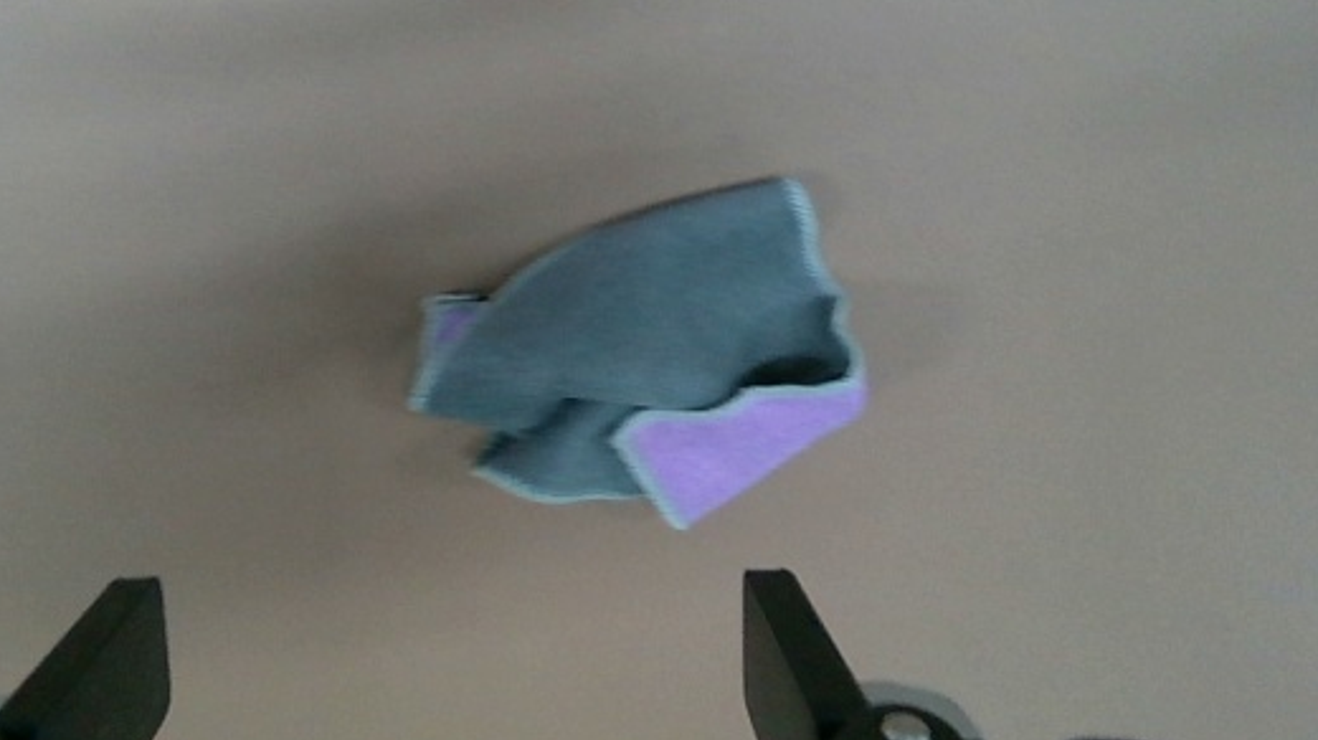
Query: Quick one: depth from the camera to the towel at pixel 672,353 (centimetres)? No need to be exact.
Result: 39 centimetres
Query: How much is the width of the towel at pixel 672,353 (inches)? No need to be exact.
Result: 6 inches
